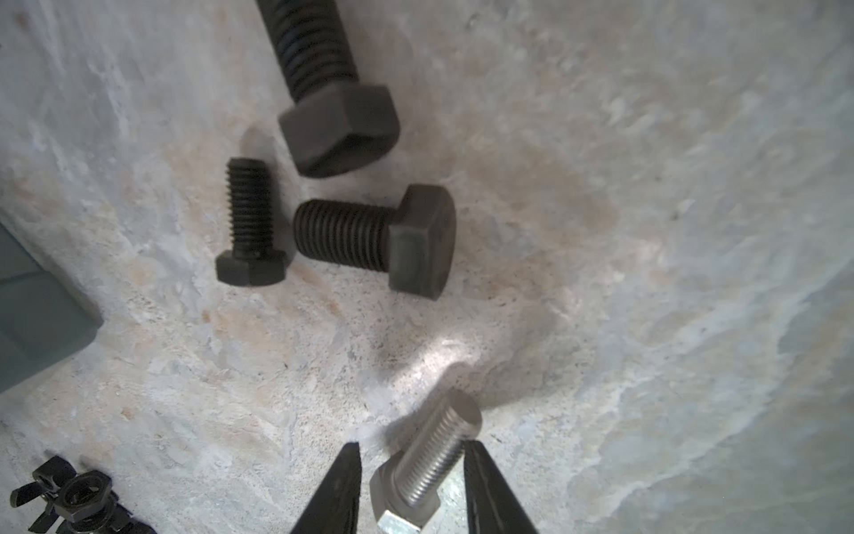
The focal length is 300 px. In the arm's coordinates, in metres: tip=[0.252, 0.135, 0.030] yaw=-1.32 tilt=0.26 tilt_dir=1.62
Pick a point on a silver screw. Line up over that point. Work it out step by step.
Silver screw: pixel (430, 457)
Going straight down, the gripper lands at: (410, 450)
Offset right in the picture ~ 0.007 m
Offset up in the picture ~ 0.000 m
Picture right, in the arm's axes = (cos(yaw), sin(yaw)) = (cos(-1.32), sin(-1.32)) = (0.248, -0.969)
Picture up, in the arm's axes = (-sin(yaw), cos(yaw)) = (0.969, 0.248)
Move = offset right * picture right + offset up * picture up = 0.007 * (0.248, -0.969) + 0.000 * (0.969, 0.248) = (0.002, -0.007) m
Goal = tip + move = (0.252, 0.135) + (0.002, -0.007) = (0.254, 0.128) m
Length of the move = sqrt(0.002**2 + (-0.007)**2) = 0.007 m
Lined up already (within 0.02 m)? 0.007 < 0.02, so yes
